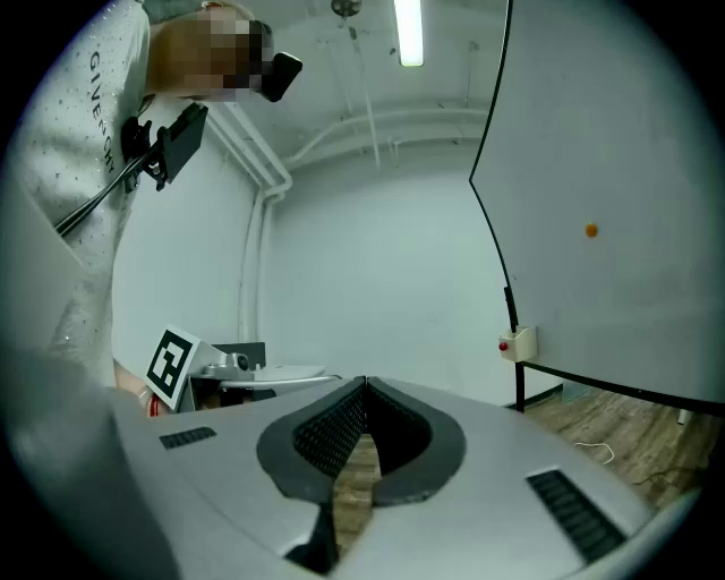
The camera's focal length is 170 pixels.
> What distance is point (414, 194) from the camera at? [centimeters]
185.2 cm
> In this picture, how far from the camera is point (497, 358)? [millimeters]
1400 mm
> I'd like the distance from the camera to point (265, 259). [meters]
2.012 m
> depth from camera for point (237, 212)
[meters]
1.625 m
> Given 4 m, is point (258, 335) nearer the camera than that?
yes
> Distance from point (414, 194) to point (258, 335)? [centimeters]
248.0 cm
